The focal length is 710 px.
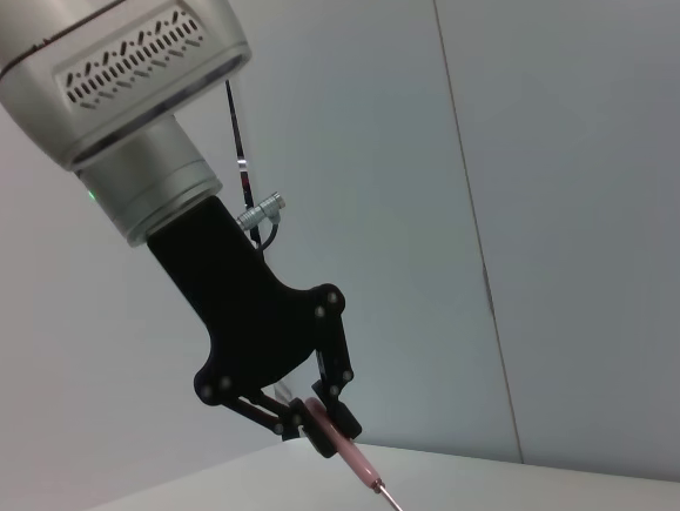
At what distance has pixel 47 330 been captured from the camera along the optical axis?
84.1 centimetres

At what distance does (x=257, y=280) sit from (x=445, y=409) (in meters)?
0.53

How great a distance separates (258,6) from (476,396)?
0.60 metres

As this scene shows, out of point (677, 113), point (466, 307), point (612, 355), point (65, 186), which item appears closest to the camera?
point (677, 113)

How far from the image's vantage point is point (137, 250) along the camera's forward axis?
0.92 meters

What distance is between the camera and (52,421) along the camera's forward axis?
2.728ft

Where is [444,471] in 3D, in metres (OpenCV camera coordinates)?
(0.109, 0.225, 0.740)

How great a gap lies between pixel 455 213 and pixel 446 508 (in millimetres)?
300

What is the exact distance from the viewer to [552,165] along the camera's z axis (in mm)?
660

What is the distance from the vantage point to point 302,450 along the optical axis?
0.95 meters

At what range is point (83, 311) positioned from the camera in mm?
870

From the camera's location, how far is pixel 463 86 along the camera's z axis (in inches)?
28.73

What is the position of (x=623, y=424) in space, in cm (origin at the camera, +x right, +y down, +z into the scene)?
(25.4, 15.2, 64.2)

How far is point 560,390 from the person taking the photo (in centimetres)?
68.8

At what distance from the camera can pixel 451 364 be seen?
2.596 feet

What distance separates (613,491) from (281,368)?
0.40 meters

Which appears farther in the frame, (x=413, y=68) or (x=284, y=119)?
(x=284, y=119)

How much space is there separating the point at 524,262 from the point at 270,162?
436 millimetres

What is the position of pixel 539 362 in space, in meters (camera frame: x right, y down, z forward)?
(0.197, 0.105, 0.702)

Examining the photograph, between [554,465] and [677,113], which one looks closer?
[677,113]

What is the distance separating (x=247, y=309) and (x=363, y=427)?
2.049 ft

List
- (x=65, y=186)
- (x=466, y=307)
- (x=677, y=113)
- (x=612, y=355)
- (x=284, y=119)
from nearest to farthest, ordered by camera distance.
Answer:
(x=677, y=113) → (x=612, y=355) → (x=466, y=307) → (x=65, y=186) → (x=284, y=119)

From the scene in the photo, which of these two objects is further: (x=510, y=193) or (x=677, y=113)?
(x=510, y=193)
